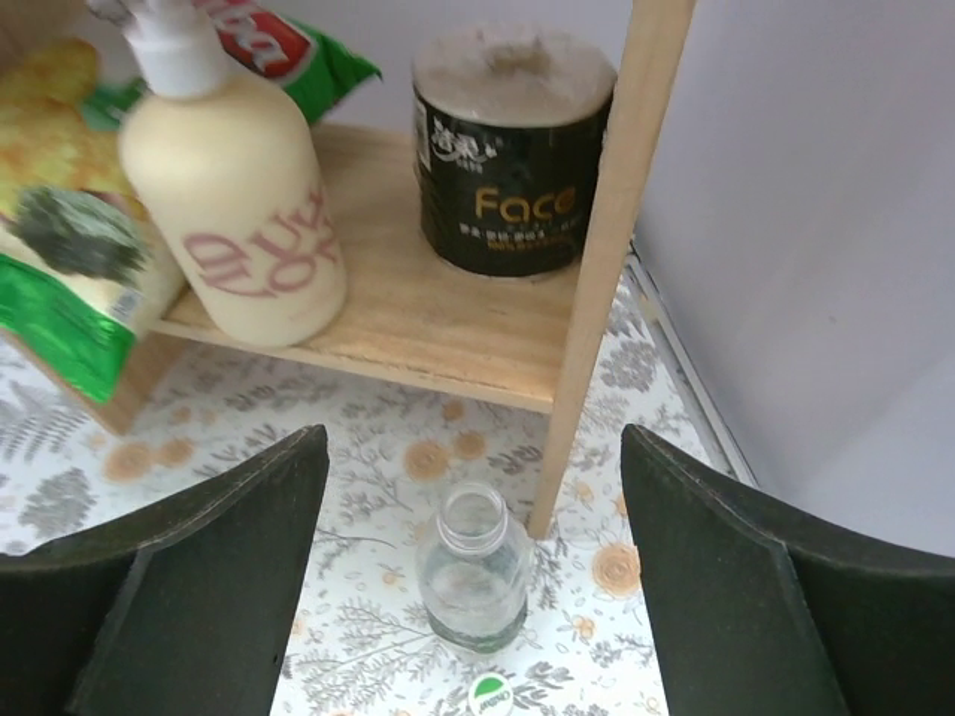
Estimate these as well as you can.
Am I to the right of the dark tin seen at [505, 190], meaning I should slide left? No
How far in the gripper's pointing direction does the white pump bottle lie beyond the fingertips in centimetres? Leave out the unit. 12.7
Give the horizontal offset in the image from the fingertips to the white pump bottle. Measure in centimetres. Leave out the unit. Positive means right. -10.1
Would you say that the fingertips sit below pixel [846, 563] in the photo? No
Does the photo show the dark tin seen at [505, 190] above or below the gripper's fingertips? Above
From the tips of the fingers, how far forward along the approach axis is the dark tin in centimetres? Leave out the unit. 17.1
